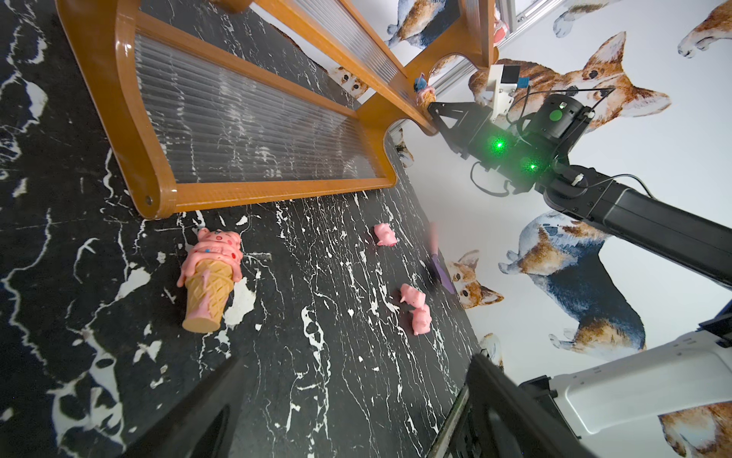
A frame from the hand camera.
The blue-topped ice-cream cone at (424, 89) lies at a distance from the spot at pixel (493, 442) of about 48.6 cm.
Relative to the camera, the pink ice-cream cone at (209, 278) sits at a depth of 17.3 cm.
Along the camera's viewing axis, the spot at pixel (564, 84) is 66.8 cm out.
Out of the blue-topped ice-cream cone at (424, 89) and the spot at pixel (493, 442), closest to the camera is the spot at pixel (493, 442).
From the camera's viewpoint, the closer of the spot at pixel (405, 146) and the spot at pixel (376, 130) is the spot at pixel (376, 130).
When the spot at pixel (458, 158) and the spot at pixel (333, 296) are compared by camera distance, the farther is the spot at pixel (458, 158).
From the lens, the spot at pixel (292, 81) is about 46.5 cm away.
